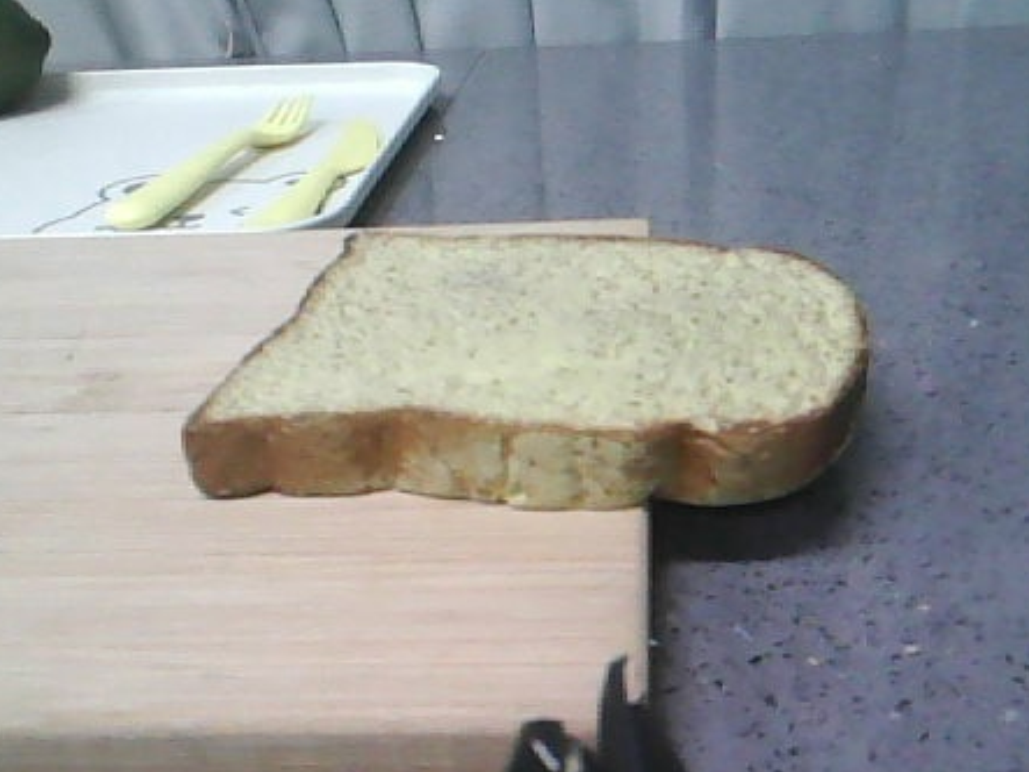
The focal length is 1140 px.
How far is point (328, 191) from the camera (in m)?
0.468
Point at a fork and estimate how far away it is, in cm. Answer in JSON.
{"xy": [147, 203], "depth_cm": 44.0}
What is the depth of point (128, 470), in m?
0.262
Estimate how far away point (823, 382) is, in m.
0.248
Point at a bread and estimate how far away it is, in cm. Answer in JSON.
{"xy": [519, 370], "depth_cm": 25.8}
